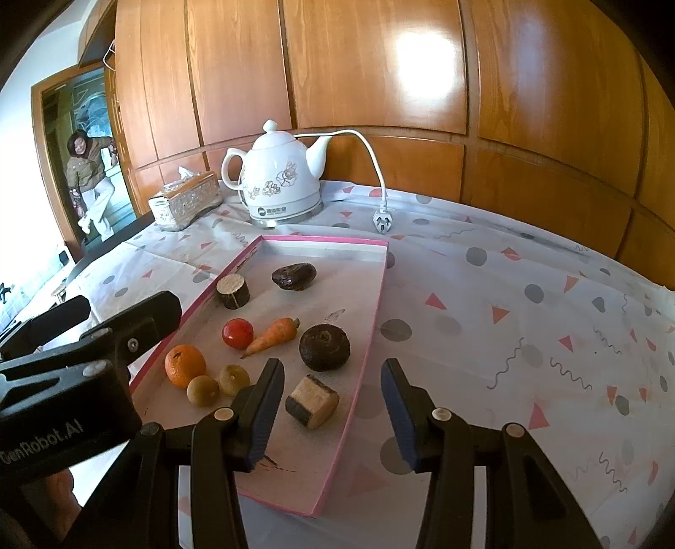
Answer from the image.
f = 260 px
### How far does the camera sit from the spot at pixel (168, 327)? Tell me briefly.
Close to 9.2 centimetres.

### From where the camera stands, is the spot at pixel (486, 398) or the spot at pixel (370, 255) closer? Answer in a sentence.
The spot at pixel (486, 398) is the nearer one.

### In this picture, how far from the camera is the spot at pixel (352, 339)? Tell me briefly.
About 23.3 centimetres from the camera.

